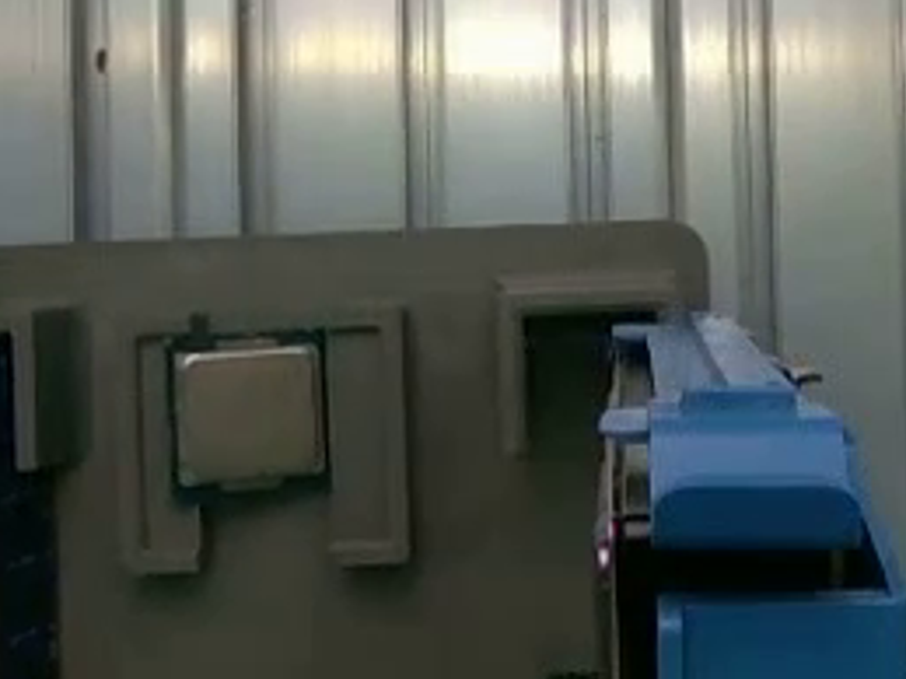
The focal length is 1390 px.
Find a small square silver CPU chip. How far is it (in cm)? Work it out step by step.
Position in the image: (246, 397)
Edge pixels: (176, 414), (320, 414)
Size in pixels = 320 − 176 = 144 px
True size ≈ 3.2 cm
Depth = focal length × true size / size in pixels = 1390 × 3.2 / 144 = 30.9 cm
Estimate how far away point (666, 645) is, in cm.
11.2
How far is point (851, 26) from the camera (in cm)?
34.1
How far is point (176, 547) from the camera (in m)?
0.32
